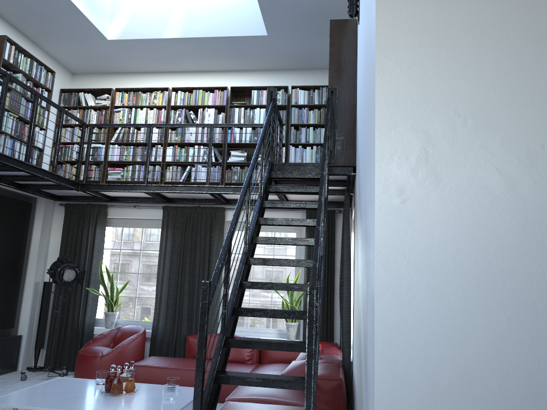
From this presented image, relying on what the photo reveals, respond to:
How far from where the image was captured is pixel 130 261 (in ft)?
23.2

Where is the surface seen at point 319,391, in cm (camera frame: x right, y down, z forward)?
(39, 173, 400)

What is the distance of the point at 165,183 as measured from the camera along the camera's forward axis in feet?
22.6

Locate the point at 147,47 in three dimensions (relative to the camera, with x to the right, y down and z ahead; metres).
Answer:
(-1.78, -1.96, 6.69)

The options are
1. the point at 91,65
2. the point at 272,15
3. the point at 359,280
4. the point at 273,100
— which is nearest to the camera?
the point at 359,280

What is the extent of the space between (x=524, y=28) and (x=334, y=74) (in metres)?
2.93

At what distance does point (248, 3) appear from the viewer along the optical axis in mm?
6337

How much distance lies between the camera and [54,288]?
6918 mm

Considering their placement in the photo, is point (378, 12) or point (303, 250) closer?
point (378, 12)

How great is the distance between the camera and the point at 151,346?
6.54m

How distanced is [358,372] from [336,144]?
2.20 m

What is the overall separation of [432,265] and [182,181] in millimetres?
5273

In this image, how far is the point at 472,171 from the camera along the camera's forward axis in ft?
6.55

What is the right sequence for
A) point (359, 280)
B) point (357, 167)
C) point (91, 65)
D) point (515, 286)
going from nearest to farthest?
1. point (515, 286)
2. point (359, 280)
3. point (357, 167)
4. point (91, 65)

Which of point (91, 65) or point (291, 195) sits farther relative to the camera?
point (91, 65)

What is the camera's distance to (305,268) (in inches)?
254

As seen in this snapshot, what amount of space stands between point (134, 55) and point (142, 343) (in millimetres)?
4046

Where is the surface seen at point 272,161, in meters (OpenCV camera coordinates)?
(-0.01, -0.24, 4.69)

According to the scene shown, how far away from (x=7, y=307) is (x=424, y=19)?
6521mm

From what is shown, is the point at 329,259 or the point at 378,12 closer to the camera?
the point at 378,12

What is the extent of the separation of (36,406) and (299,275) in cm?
329

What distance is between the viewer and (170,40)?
21.2ft

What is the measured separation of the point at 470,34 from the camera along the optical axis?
212 cm
